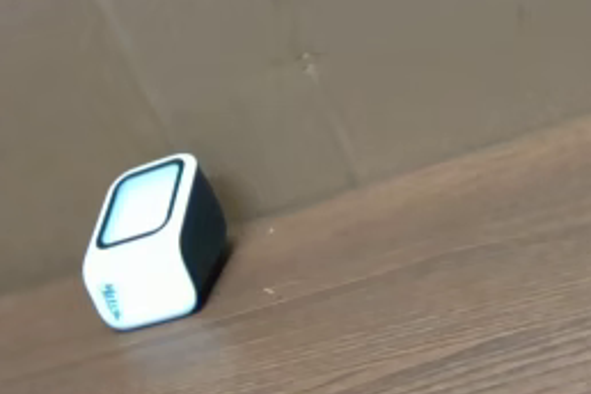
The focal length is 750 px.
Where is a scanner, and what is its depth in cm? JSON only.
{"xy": [154, 243], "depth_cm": 55.8}
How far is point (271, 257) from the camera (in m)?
0.60
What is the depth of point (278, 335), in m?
0.49
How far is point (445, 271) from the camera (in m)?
0.48
